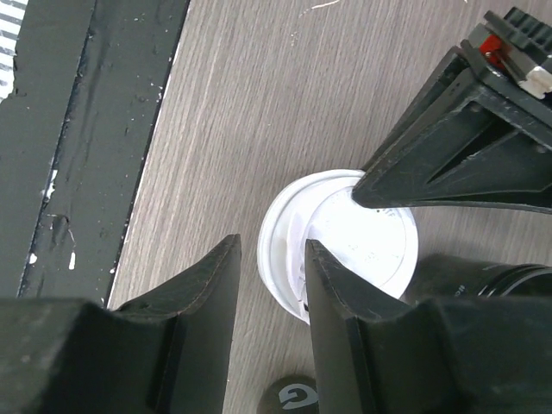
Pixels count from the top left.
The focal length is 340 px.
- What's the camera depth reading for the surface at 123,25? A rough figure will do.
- about 25cm
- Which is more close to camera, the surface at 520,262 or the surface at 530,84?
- the surface at 530,84
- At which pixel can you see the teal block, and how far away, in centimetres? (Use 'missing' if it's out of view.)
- missing
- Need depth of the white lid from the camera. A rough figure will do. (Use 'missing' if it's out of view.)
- about 18cm
